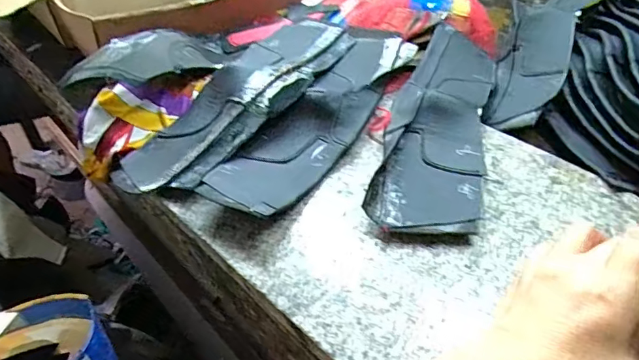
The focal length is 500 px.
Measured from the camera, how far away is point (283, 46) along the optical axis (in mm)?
573

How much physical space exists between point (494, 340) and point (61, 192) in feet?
5.262

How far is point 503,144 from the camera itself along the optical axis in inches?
17.79

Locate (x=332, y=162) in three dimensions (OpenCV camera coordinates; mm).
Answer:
(12, -15, 437)

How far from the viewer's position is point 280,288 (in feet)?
1.127

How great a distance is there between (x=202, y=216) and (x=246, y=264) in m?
0.066

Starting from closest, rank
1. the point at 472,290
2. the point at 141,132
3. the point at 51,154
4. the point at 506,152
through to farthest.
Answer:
the point at 472,290, the point at 506,152, the point at 141,132, the point at 51,154

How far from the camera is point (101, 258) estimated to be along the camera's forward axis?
50.15 inches

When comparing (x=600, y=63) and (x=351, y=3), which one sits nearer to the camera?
(x=600, y=63)

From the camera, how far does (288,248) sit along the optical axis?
372 mm

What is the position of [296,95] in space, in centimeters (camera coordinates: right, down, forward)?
(-2.2, -8.0, 47.5)

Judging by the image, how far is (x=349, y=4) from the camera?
2.126 ft

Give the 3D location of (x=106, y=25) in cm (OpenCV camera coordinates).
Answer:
(-24.4, -17.7, 56.8)

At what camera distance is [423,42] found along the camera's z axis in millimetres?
570

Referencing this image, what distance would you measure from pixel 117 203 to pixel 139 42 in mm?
783

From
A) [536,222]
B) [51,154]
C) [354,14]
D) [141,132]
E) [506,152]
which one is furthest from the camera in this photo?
[51,154]

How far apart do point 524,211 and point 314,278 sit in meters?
0.175

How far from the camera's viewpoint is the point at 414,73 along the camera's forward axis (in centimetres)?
53.7

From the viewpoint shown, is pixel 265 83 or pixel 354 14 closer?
pixel 265 83

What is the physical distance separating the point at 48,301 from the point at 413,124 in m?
0.384

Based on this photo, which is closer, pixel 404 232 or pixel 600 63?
pixel 404 232

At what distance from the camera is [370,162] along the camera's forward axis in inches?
17.36

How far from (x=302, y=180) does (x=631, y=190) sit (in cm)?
26.6
